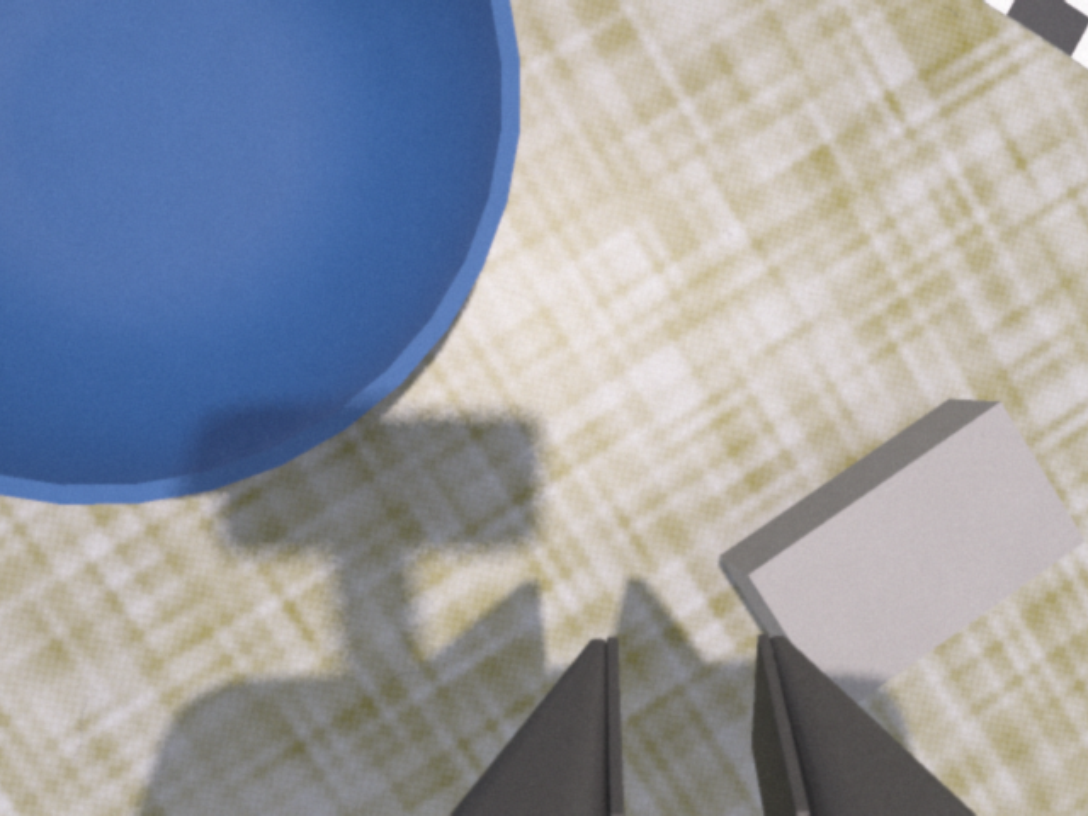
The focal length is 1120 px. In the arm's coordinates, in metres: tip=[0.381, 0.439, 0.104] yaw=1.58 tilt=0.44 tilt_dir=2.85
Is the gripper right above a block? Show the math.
Block: pixel (905, 544)
Spot straight below the gripper: (594, 570)
Offset right in the image ≈ 0.055 m
Offset up in the image ≈ 0.006 m
Image right, in the arm's axes = (cos(yaw), sin(yaw)) = (cos(1.58), sin(1.58)) = (-0.009, 1.000)
Image up, in the arm's axes = (-sin(yaw), cos(yaw)) = (-1.000, -0.009)
Move = offset right × image right + offset up × image up = 0.055 × (-0.009, 1.000) + 0.006 × (-1.000, -0.009) = (-0.006, 0.055) m
New position = tip + move = (0.381, 0.439) + (-0.006, 0.055) = (0.375, 0.494) m
Distance to move = √((-0.006)² + 0.055²) = 0.055 m
Lined up (within 0.02 m)? 0.055 ≥ 0.02, so no
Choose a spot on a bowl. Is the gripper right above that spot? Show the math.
Bowl: pixel (169, 228)
Spot straight below the gripper: (594, 570)
Offset right in the image ≈ -0.078 m
Offset up in the image ≈ 0.067 m
Image right, in the arm's axes = (cos(yaw), sin(yaw)) = (cos(1.58), sin(1.58)) = (-0.009, 1.000)
Image up, in the arm's axes = (-sin(yaw), cos(yaw)) = (-1.000, -0.009)
Move = offset right × image right + offset up × image up = -0.078 × (-0.009, 1.000) + 0.067 × (-1.000, -0.009) = (-0.066, -0.079) m
New position = tip + move = (0.381, 0.439) + (-0.066, -0.079) = (0.315, 0.360) m
Distance to move = √((-0.066)² + (-0.079)²) = 0.103 m
Lined up (within 0.02 m)? 0.103 ≥ 0.02, so no
